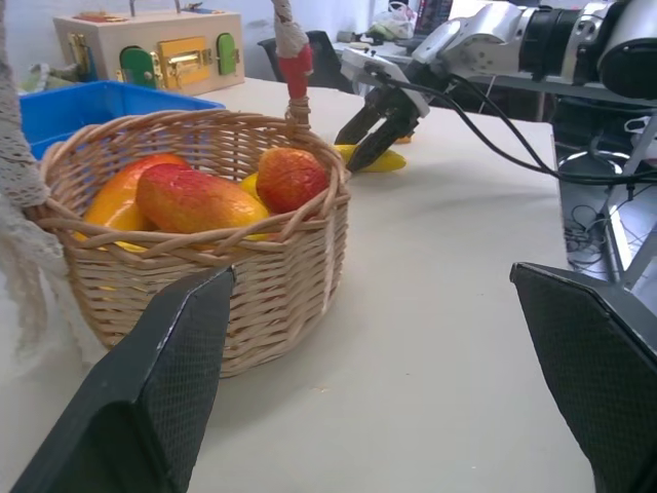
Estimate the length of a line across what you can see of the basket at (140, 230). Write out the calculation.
Actual span ~ 16.6 cm
Edge pixels: (28, 214), (342, 260)
Span in the image = sqrt((342 - 28)**2 + (260 - 214)**2) = 317 px
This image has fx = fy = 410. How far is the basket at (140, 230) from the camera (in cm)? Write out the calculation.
Depth = focal length * actual span / span in the image = 410 * 16.6 / 317 = 21.5 cm
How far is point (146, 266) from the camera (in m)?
0.182
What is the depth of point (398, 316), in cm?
29.2
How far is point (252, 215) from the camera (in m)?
0.234
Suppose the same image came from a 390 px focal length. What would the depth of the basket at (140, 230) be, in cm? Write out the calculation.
Depth = focal length * actual span / span in the image = 390 * 16.6 / 317 = 20.4 cm
